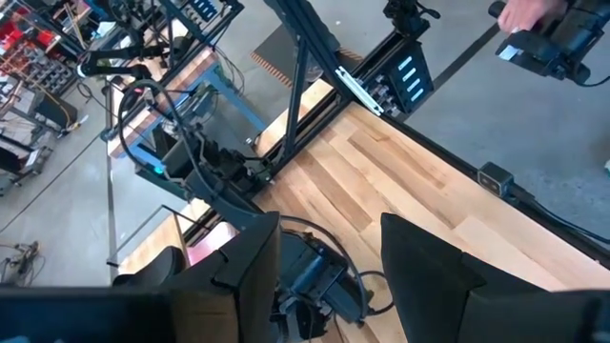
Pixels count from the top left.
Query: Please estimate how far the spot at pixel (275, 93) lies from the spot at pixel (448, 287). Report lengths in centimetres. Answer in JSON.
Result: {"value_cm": 264.7}
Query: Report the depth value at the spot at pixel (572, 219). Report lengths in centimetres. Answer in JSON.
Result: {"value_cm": 118.8}
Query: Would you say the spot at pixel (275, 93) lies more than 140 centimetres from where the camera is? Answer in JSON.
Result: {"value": true}
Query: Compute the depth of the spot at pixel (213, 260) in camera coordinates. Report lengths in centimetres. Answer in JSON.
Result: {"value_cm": 6.8}
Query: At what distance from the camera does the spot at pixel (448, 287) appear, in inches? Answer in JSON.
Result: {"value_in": 2.6}
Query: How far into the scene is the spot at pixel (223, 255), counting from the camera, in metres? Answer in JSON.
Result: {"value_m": 0.071}
